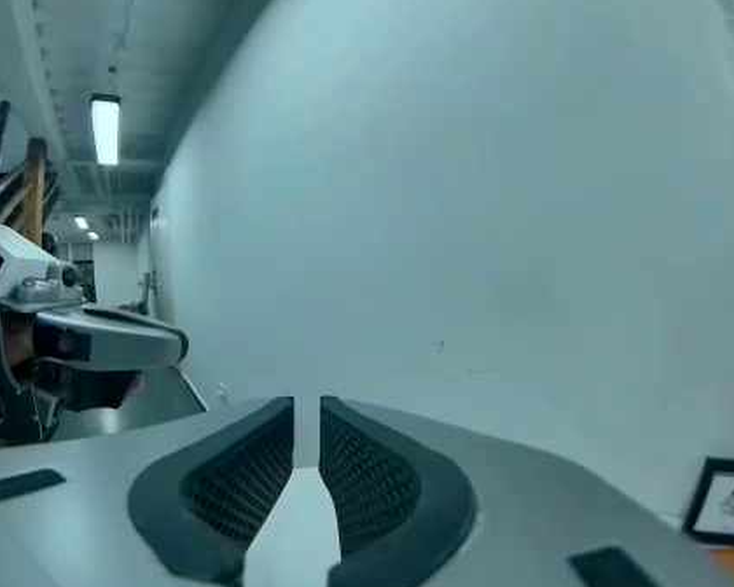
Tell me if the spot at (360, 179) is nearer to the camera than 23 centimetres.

No.

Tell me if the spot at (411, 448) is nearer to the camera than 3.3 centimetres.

No.

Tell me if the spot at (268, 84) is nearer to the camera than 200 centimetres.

Yes.

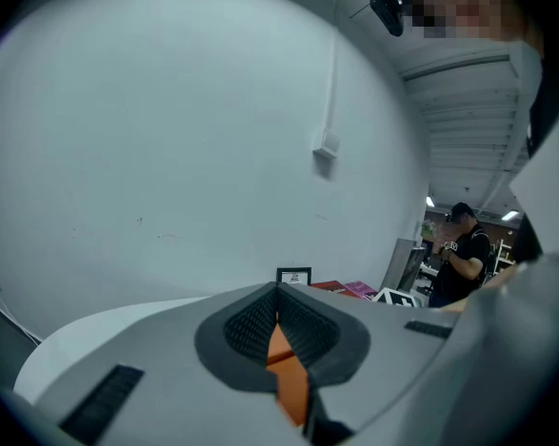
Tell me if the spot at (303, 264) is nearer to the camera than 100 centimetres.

Yes.

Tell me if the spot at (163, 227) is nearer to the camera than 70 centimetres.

Yes.

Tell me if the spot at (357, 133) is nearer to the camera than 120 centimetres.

Yes.

